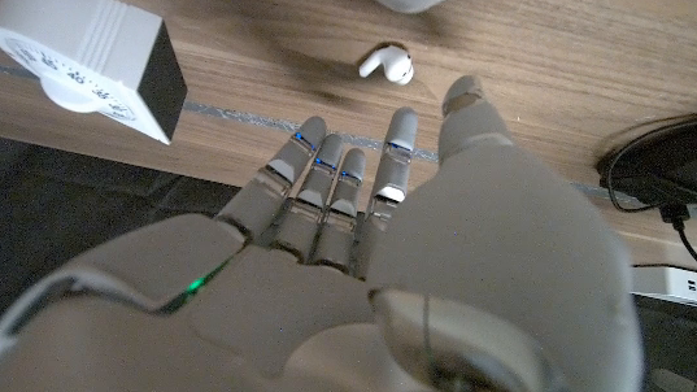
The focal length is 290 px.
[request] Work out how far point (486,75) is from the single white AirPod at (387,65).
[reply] Looks like 5.8 cm.
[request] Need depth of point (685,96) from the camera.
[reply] Its depth is about 15.2 cm.
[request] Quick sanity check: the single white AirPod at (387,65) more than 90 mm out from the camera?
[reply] Yep
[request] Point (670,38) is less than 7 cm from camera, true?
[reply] Nope
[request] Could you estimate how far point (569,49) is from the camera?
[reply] 14.0 cm or so.
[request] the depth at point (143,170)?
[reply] Approximately 52.6 cm.
